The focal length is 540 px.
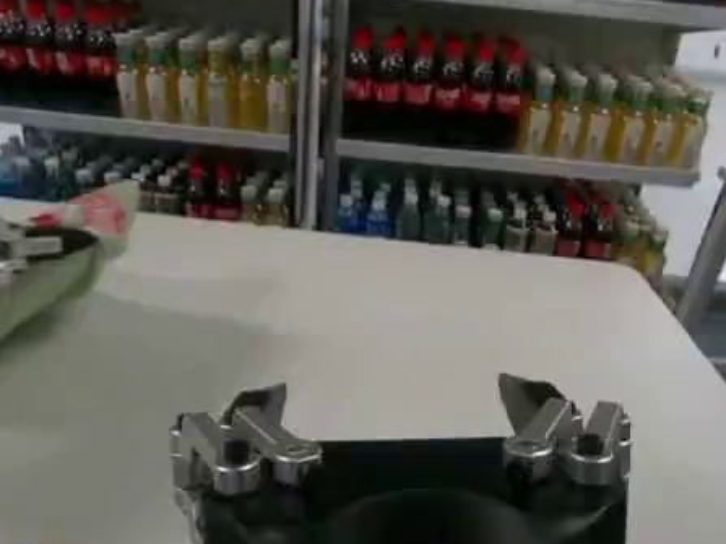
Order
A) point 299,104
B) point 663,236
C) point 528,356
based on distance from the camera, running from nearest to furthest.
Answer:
point 528,356
point 299,104
point 663,236

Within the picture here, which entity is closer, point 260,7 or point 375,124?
point 375,124

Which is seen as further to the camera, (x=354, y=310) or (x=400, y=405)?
(x=354, y=310)

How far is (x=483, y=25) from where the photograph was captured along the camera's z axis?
4.744 ft

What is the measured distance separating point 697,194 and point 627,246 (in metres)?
0.614

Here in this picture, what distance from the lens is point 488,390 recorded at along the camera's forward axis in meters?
0.416

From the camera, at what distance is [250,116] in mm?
1316

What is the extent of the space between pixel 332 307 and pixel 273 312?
0.179 feet

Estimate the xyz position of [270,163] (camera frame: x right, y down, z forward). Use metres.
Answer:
(-0.259, -0.305, 1.529)

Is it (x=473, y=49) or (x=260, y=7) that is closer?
(x=473, y=49)

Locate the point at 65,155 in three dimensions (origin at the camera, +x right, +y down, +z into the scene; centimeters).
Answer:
(-79.0, -31.0, 145.7)

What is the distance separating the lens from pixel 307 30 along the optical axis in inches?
44.03

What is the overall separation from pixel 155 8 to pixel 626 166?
131.3 centimetres

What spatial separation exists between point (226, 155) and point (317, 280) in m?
1.056

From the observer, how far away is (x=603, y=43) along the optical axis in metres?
1.467

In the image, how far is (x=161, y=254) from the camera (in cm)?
57.7

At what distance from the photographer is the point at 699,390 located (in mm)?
433

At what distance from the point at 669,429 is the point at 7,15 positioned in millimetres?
1549

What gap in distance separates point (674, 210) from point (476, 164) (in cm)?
88.4

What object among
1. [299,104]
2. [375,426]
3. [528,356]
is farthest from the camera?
[299,104]

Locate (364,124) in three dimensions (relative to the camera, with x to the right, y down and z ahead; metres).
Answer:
(0.005, -0.357, 1.312)

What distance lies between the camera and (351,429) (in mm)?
369

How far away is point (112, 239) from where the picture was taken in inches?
16.03
